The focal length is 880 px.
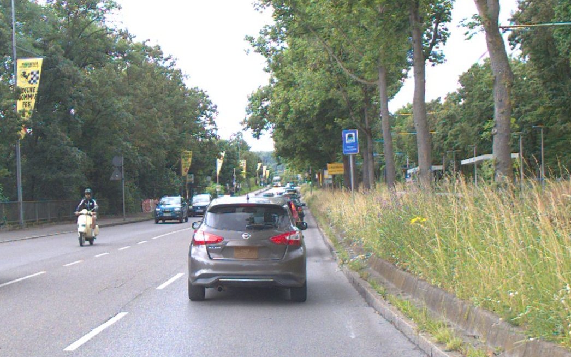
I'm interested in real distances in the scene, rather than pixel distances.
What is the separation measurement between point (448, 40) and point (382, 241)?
939cm

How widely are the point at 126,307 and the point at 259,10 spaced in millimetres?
21326

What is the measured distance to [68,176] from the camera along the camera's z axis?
46.1 metres

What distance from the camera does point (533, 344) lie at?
736cm

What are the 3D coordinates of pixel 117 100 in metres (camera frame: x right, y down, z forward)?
(-10.33, -4.60, 53.76)

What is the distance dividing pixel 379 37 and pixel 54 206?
25.2 meters

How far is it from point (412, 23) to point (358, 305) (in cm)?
1177

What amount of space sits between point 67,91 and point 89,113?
3.95m

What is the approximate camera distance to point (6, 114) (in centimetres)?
3643

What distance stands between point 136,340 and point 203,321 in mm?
1702

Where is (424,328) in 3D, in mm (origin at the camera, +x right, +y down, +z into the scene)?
(1447, 1497, 9401)

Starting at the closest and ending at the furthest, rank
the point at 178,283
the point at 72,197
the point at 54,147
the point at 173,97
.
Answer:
the point at 178,283 → the point at 54,147 → the point at 72,197 → the point at 173,97

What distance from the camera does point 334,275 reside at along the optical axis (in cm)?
1719

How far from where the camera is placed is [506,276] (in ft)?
28.0

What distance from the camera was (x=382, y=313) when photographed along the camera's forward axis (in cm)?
1174

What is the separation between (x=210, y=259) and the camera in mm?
12353

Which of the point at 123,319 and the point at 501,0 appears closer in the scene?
the point at 123,319

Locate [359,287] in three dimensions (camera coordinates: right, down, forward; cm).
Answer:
(123, 174, 1490)

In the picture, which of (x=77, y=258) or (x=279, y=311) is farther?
(x=77, y=258)

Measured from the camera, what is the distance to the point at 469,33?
47.8ft

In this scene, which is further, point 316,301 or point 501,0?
point 501,0

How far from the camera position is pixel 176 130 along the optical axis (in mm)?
73196

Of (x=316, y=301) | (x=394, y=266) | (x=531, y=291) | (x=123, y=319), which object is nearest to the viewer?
(x=531, y=291)
